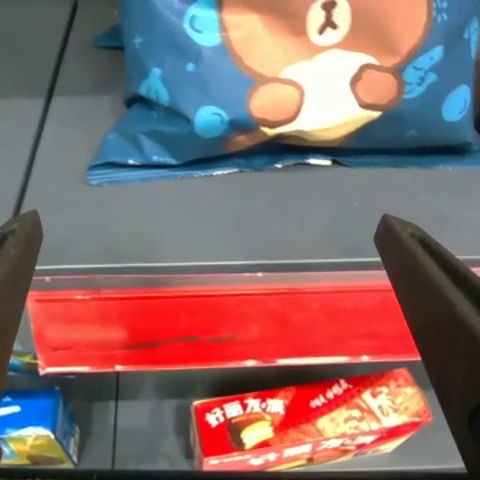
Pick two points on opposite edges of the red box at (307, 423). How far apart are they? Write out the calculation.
True size ≈ 24.9 cm
Edge pixels: (193, 442), (427, 405)
Size in pixels = sqrt((427 - 193)^2 + (442 - 405)^2) = 237 px
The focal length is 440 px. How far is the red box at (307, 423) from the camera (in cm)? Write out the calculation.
Depth = focal length * true size / size in pixels = 440 * 24.9 / 237 = 46.2 cm
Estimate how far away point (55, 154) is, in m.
0.24
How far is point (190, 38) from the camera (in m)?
0.18
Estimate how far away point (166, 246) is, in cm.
19.2
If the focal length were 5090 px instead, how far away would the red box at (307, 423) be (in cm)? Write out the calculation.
Depth = focal length * true size / size in pixels = 5090 * 24.9 / 237 = 534.8 cm
